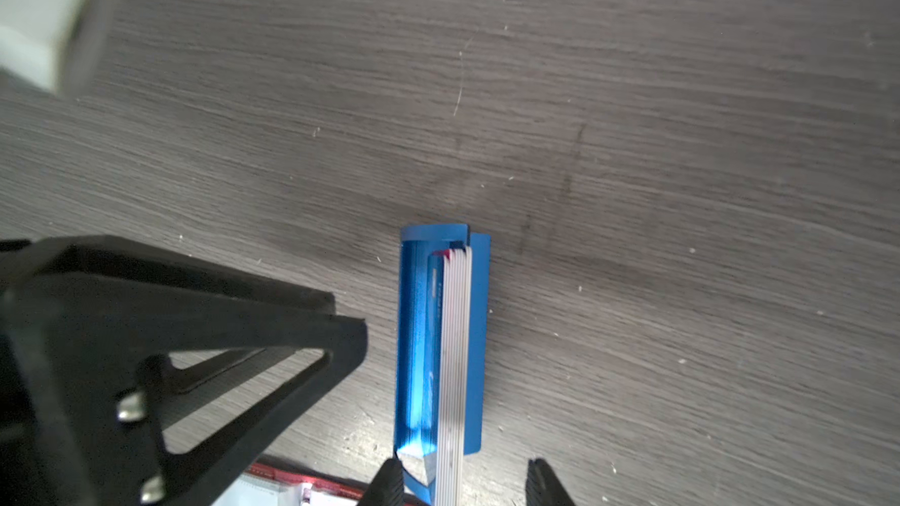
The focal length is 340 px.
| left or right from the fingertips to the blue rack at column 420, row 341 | Left. |
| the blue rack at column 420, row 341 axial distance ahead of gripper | 0.07 metres. |
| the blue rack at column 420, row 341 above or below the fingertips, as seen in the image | Above. |
